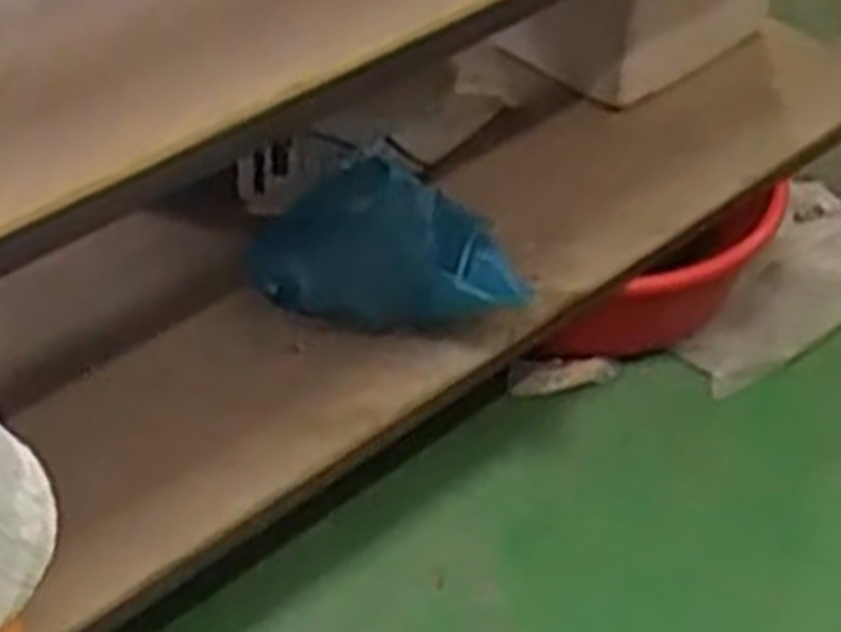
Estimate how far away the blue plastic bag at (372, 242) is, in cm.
128.6
